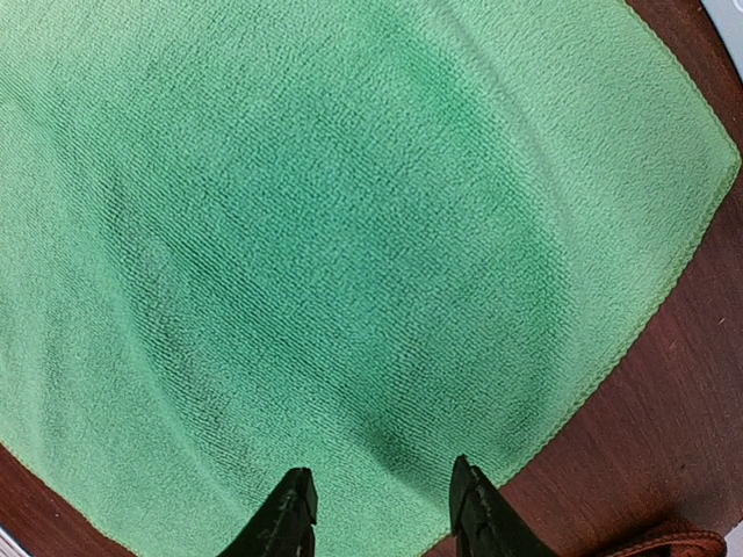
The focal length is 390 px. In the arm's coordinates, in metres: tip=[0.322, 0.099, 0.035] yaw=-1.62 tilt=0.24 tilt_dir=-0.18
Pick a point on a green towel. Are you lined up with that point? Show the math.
Green towel: at (352, 240)
Spot straight below the gripper: (380, 434)
Error right in the image ≈ -0.007 m
Error up in the image ≈ 0.062 m
Image right, in the arm's axes = (cos(yaw), sin(yaw)) = (cos(-1.62), sin(-1.62)) = (-0.049, -0.999)
Image up, in the arm's axes = (-sin(yaw), cos(yaw)) = (0.999, -0.049)
Move = error right * image right + error up * image up = -0.007 * (-0.049, -0.999) + 0.062 * (0.999, -0.049) = (0.062, 0.004) m
Goal = tip + move = (0.322, 0.099) + (0.062, 0.004) = (0.384, 0.103) m
Length of the move = sqrt(0.062^2 + 0.004^2) = 0.062 m
Lined up (within 0.02 m)? 0.062 >= 0.02, so no
